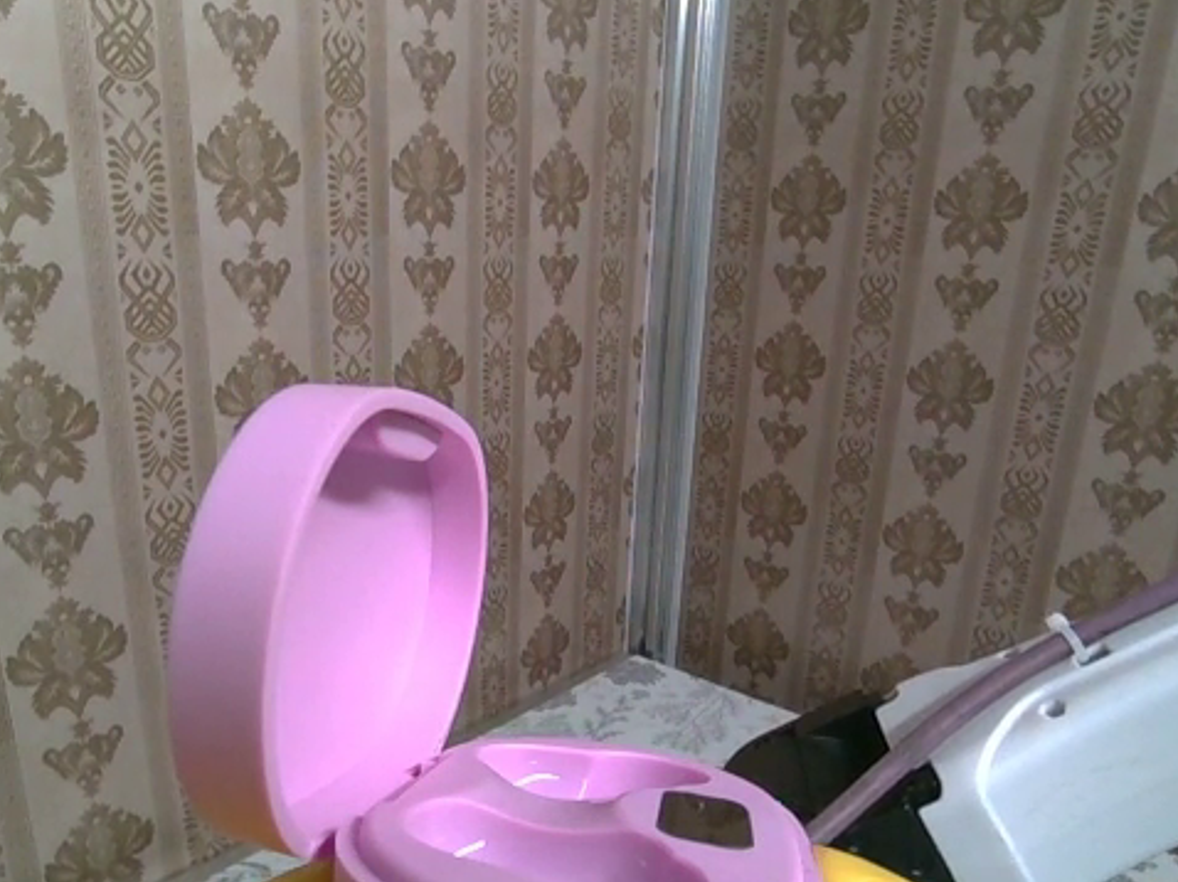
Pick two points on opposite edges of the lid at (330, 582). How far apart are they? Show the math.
Physical size ≈ 3.8 cm
Edges: (278, 849), (369, 390)
Size in the image = √((369 - 278)² + (849 - 390)²) = 468 px
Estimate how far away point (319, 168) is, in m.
0.599
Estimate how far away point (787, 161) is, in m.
0.802
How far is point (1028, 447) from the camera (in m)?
0.731
